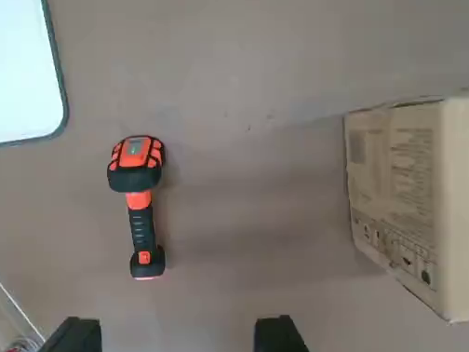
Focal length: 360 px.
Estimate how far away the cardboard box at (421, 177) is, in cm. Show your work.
True size: about 19.9 cm
Edge pixels: (421, 100), (421, 300)
Size in the image = 300 - 100 = 200 px
Depth = focal length * true size / size in the image = 360 * 19.9 / 200 = 35.8 cm
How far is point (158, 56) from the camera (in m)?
0.504
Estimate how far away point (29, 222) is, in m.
0.562
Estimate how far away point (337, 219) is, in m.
0.550
